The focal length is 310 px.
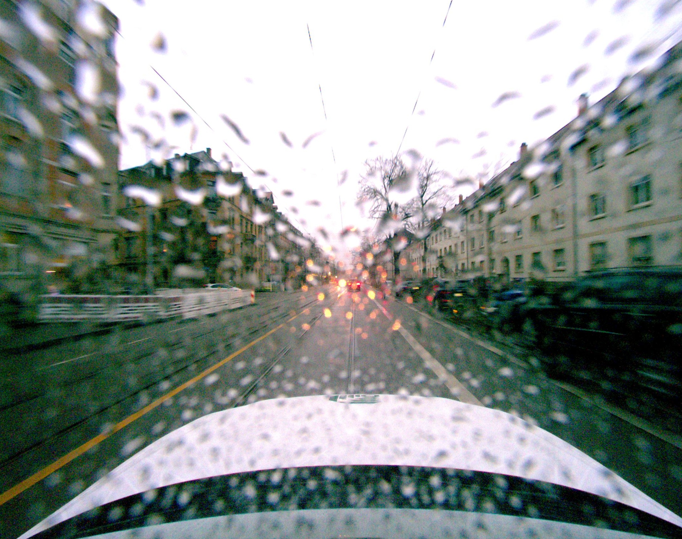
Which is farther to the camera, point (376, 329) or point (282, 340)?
point (376, 329)

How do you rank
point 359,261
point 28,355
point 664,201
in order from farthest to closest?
point 359,261 > point 664,201 > point 28,355

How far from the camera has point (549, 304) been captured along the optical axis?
6121mm

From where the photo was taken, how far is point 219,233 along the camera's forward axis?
132 feet

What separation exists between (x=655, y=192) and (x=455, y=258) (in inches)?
1186

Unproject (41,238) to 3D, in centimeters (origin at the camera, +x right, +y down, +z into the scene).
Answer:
(-1628, -161, 1738)

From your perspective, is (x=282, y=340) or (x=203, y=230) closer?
(x=282, y=340)

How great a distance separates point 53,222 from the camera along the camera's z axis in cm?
1799

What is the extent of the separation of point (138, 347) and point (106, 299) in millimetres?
2113

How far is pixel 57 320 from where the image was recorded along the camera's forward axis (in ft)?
36.8

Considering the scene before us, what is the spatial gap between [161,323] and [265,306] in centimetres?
759

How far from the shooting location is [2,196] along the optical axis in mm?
15678

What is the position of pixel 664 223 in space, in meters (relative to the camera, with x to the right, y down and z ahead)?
(15.50, -2.16, 14.33)

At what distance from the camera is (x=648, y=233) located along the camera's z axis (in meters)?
15.2

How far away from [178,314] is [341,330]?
922cm

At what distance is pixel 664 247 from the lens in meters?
14.4

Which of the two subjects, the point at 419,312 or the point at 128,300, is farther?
the point at 419,312

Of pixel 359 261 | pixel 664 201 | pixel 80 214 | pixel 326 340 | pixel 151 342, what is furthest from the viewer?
pixel 359 261

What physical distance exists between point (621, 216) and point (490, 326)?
560 inches

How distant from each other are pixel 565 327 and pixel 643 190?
52.3 feet

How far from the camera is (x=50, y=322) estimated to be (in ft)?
36.5

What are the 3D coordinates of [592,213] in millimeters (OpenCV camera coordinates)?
(15760, -3458, 18910)

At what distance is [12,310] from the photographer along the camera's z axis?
10483mm
